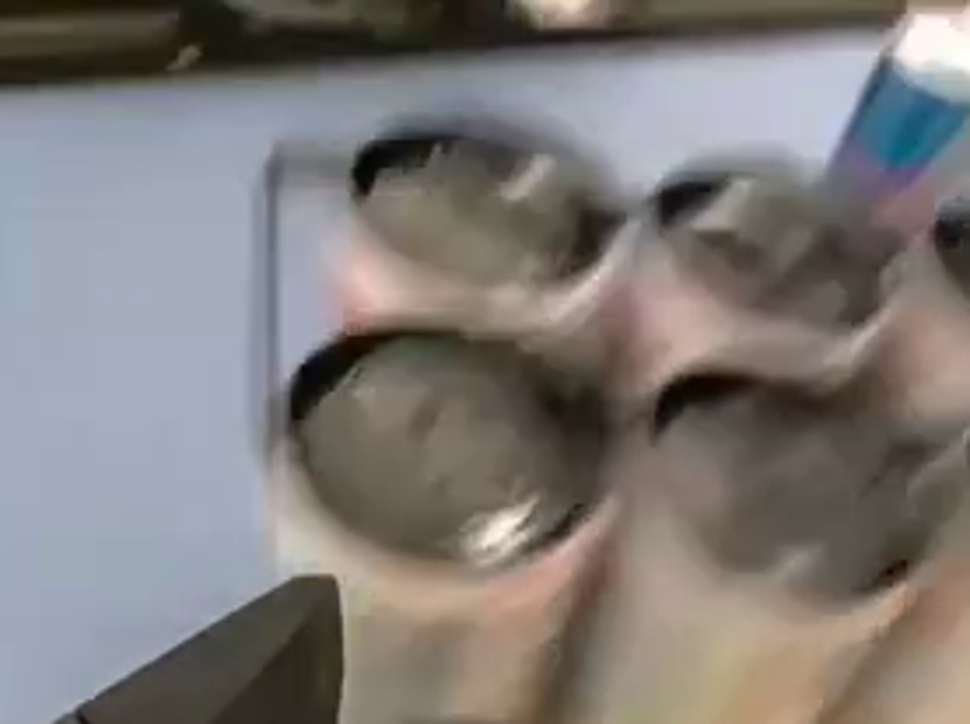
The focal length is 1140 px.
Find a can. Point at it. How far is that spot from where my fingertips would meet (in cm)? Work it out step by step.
Where the fingertips would meet: at (727, 631), depth: about 10.9 cm
Can: at (439, 438), depth: about 17.9 cm
Ahead = object depth - fingertip depth = 17.9 - 10.9 = 7.0 cm
Right of the fingertips: about -3.9 cm
Down from the fingertips: about -1.8 cm
Distance = sqrt(ahead^2 + right^2 + down^2) = sqrt(7.0^2 + (-3.9)^2 + (-1.8)^2) = 8.2 cm
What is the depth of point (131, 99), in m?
0.527
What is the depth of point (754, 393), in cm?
20.3
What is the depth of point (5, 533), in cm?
36.3
